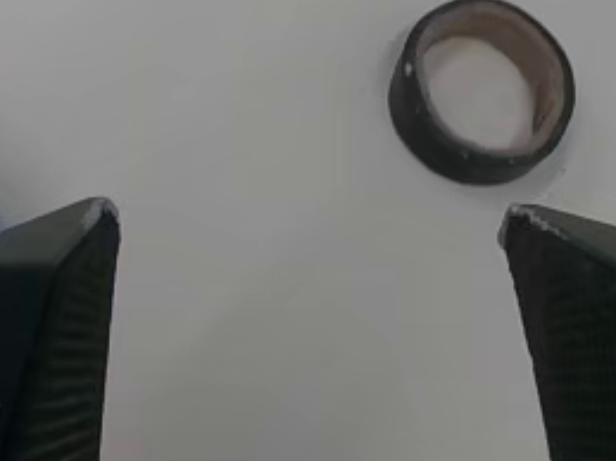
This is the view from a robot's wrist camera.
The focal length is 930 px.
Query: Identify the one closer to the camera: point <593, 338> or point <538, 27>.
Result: point <593, 338>
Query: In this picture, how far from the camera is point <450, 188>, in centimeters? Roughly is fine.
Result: 21
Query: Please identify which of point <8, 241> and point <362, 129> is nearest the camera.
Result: point <8, 241>
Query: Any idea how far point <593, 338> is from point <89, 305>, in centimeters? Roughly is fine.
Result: 4
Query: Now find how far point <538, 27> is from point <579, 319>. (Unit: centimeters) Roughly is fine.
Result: 15
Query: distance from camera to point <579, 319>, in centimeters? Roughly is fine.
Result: 8
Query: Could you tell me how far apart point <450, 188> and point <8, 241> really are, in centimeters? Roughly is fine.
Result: 14
